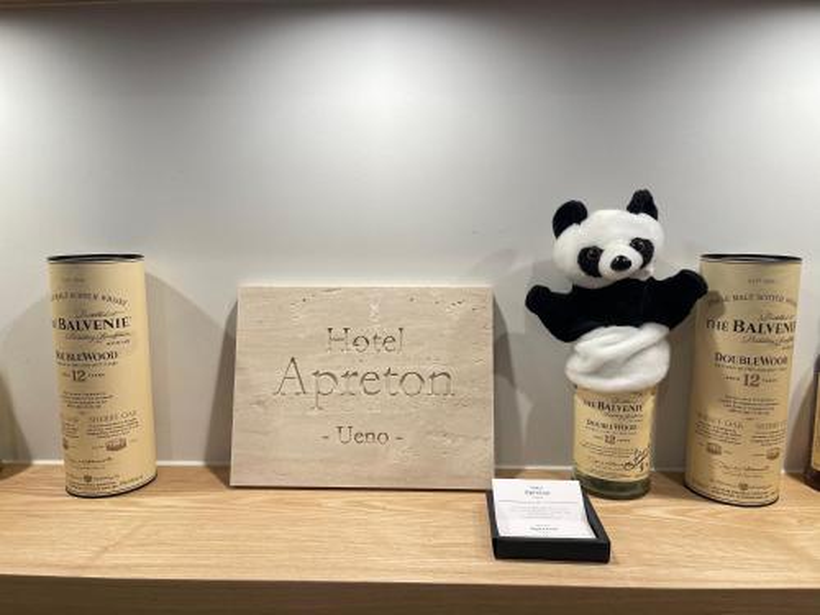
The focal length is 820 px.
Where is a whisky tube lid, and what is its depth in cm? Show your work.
Location: (751, 258)
Edges: (701, 256), (801, 259)
Apparent size = √((801 - 701)² + (259 - 256)²) = 100 px
Real size ≈ 10.2 cm
Distance from the camera = focal length · real size / apparent size = 820 · 10.2 / 100 = 83.6 cm
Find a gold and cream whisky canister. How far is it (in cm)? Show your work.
Location: (742, 376)
Edges: (732, 501), (751, 255)
Apparent size = √((751 - 732)² + (501 - 255)²) = 247 px
Real size ≈ 24.7 cm
Distance from the camera = focal length · real size / apparent size = 820 · 24.7 / 247 = 82.0 cm
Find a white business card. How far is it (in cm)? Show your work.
Location: (540, 509)
Edges: (494, 501), (586, 517)
Apparent size = √((586 - 494)² + (517 - 501)²) = 93 px
Real size ≈ 9.1 cm
Distance from the camera = focal length · real size / apparent size = 820 · 9.1 / 93 = 80.2 cm
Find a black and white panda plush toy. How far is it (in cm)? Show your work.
Location: (614, 296)
Edges: (607, 210), (622, 391)
Apparent size = √((622 - 607)² + (391 - 210)²) = 182 px
Real size ≈ 18.1 cm
Distance from the camera = focal length · real size / apparent size = 820 · 18.1 / 182 = 81.5 cm
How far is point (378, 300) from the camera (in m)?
0.879
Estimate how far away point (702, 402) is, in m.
0.844
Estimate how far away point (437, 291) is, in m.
0.876
